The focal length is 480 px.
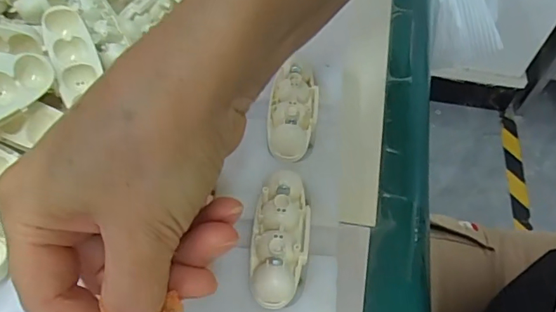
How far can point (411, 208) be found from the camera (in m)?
0.256

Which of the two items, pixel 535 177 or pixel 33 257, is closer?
pixel 33 257

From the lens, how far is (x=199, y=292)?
16.7 cm

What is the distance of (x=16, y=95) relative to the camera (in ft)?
0.760

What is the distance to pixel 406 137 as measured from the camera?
279mm

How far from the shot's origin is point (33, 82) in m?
0.234

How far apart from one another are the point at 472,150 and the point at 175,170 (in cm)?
128.1

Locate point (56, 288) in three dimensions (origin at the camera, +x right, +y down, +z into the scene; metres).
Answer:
(-0.076, 0.045, 0.163)

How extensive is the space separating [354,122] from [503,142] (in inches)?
46.84

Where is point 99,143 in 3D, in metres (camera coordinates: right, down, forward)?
(-0.052, -0.004, 0.139)

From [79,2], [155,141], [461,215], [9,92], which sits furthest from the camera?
[461,215]

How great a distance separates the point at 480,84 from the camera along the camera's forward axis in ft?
4.250

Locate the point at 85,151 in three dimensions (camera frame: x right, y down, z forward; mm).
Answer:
(-56, -1, 140)

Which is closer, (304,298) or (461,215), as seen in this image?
(304,298)

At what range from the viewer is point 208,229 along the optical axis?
0.542ft

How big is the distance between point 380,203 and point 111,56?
0.167 m

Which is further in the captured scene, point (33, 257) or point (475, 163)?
point (475, 163)

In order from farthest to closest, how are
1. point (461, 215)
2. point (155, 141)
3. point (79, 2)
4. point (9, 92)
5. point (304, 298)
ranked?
point (461, 215), point (79, 2), point (9, 92), point (304, 298), point (155, 141)

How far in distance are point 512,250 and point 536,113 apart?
107.7 centimetres

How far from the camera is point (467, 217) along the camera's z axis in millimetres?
1183

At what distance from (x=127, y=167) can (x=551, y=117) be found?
1.435 metres

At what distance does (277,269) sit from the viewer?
0.199 m

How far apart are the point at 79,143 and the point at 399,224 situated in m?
0.169
